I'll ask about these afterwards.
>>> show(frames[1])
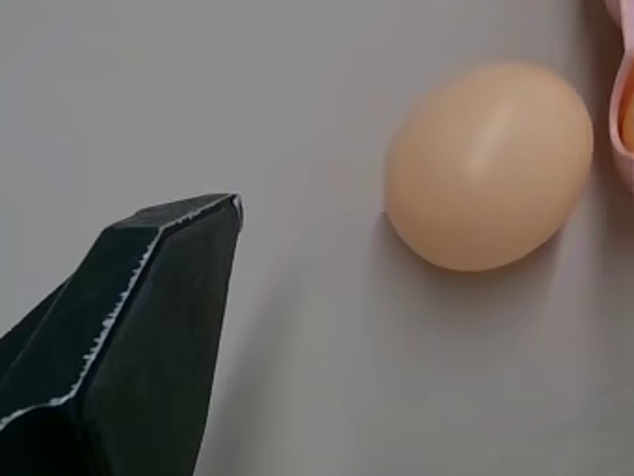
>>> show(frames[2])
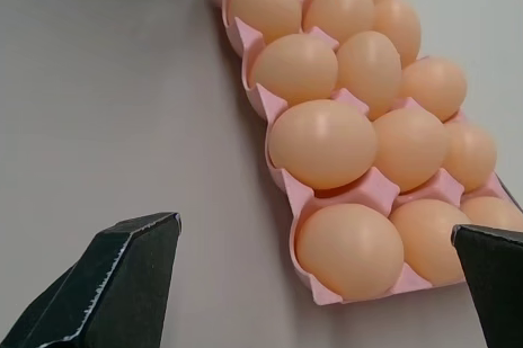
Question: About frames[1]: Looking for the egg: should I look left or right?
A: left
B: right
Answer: B

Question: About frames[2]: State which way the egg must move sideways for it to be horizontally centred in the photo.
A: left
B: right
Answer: A

